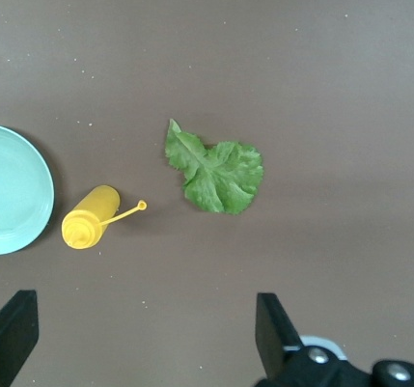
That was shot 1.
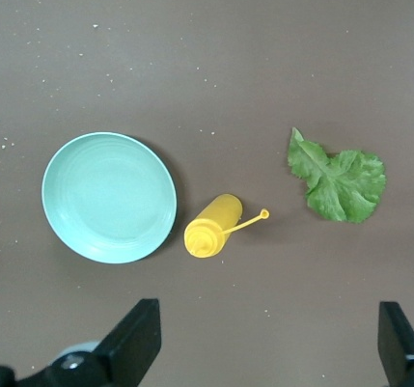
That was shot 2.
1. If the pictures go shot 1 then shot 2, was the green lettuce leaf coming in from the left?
yes
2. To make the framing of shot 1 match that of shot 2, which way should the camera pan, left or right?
left
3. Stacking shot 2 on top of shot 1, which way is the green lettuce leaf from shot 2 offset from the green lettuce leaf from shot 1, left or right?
right
